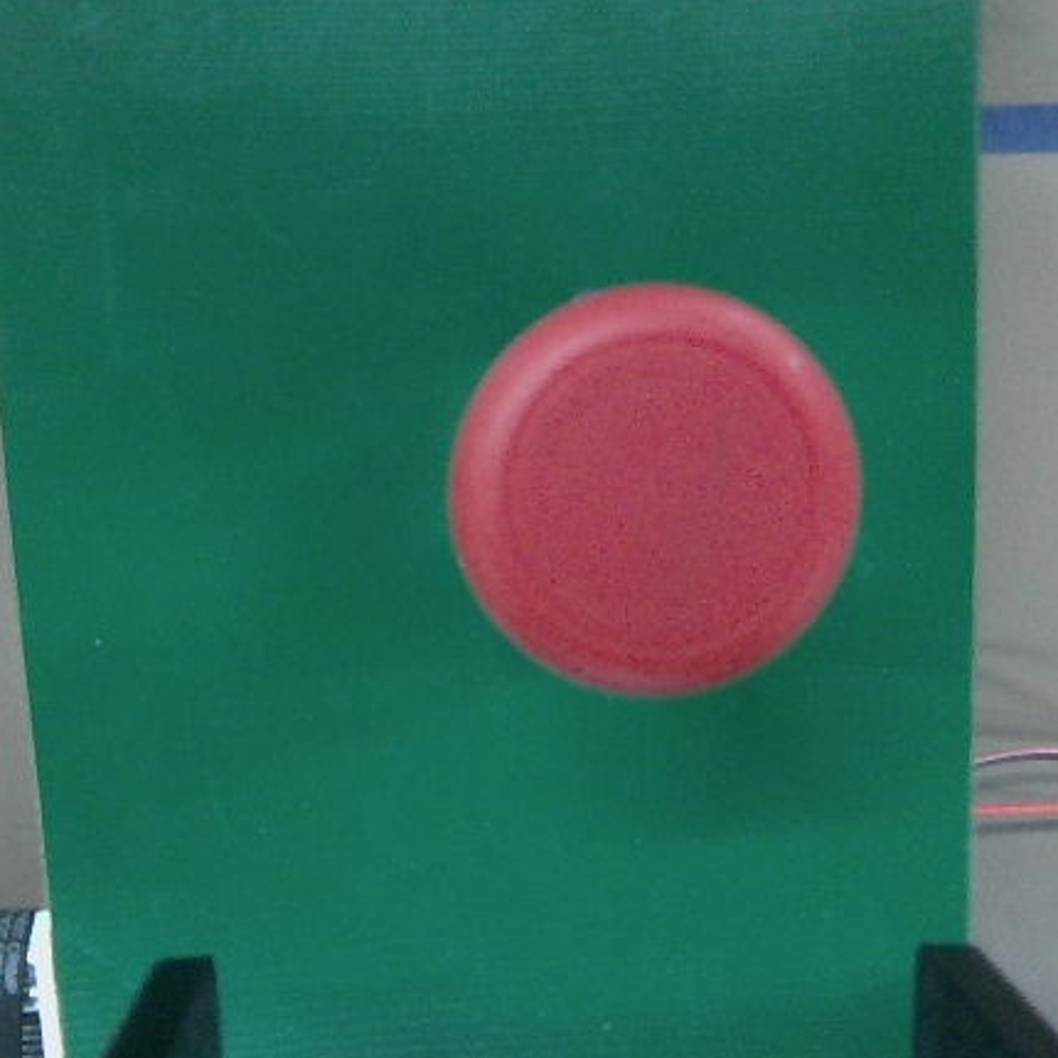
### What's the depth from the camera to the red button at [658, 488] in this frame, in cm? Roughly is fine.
~16 cm

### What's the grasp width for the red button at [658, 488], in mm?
~59 mm

